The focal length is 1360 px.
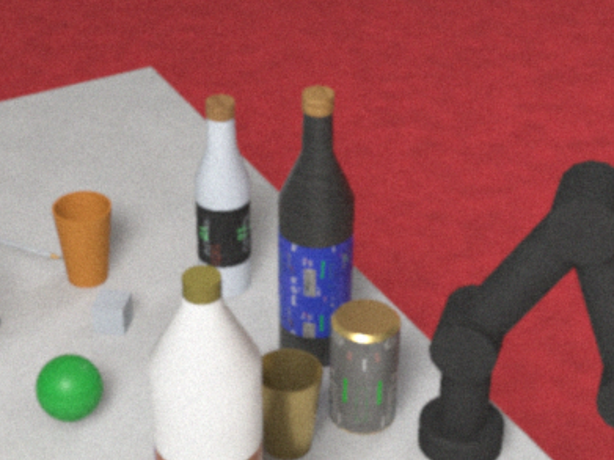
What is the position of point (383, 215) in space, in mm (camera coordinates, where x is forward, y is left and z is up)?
(2826, -159, 29)

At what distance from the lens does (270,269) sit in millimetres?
1563

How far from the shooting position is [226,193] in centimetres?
144.2

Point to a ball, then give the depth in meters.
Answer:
(69,388), 1.299 meters

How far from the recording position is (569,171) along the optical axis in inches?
45.45

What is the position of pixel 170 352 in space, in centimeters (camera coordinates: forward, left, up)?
(102.5, 10.3, -9.3)

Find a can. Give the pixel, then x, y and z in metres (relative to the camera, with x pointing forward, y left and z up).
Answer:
(363, 366), at (1.277, -0.053, -0.128)

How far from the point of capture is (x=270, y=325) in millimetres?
1474

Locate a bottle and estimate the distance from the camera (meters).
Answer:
[314,234], 1.323 meters

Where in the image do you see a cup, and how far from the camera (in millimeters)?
(289, 407), 1251 millimeters

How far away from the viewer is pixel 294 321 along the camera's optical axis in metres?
1.39

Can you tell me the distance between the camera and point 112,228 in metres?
1.63

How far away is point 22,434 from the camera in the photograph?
1324 mm

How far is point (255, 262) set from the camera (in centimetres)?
157.4
